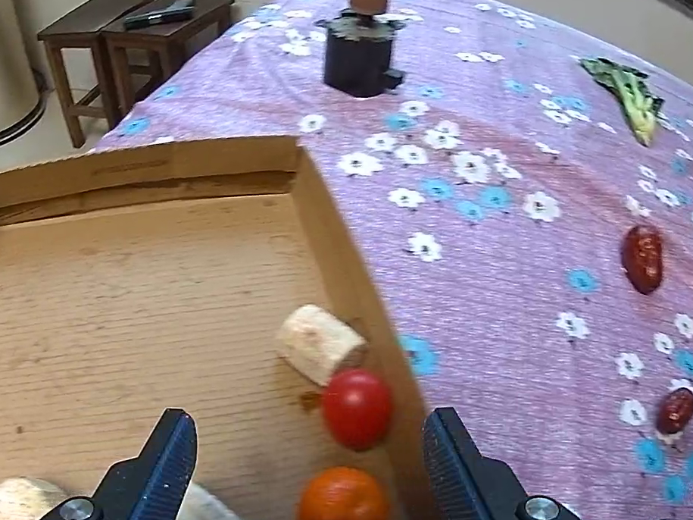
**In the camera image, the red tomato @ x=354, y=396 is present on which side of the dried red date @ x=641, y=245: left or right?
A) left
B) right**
A

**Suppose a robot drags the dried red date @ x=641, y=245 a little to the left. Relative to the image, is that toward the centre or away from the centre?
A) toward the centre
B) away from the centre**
A

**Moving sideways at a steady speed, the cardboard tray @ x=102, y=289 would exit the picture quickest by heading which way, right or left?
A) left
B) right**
A

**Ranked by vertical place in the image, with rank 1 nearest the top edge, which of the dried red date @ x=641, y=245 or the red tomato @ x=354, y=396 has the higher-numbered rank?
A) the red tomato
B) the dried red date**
A

